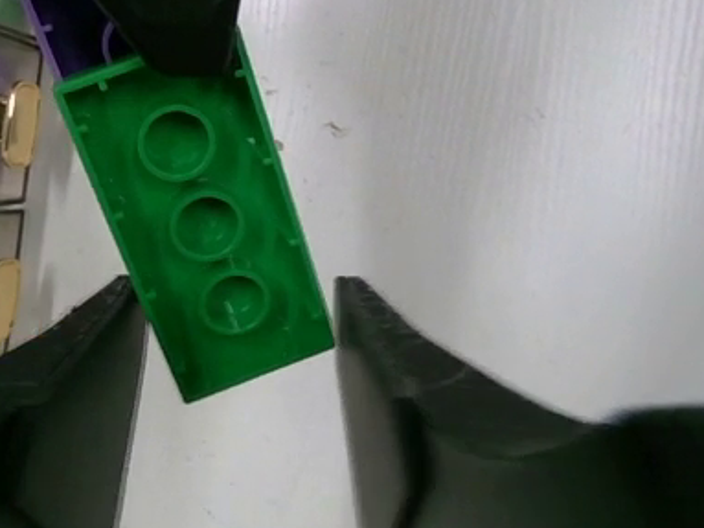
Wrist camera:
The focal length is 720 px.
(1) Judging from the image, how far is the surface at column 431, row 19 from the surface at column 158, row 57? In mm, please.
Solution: 235
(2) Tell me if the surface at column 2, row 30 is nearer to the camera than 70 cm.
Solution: Yes.
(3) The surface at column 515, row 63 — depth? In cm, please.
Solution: 31.7
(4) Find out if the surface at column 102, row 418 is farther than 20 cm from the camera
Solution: No.
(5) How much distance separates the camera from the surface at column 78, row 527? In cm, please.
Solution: 10.2
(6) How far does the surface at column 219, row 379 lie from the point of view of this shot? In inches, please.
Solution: 5.1
